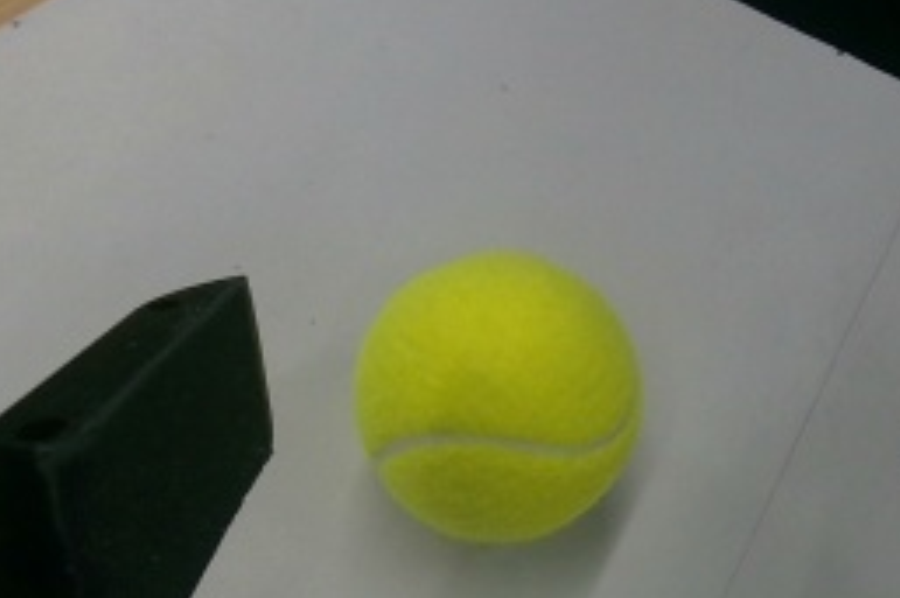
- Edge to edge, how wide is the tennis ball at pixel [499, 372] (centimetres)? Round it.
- It measures about 6 cm.
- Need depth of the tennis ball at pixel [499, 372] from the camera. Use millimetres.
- It's 148 mm away.
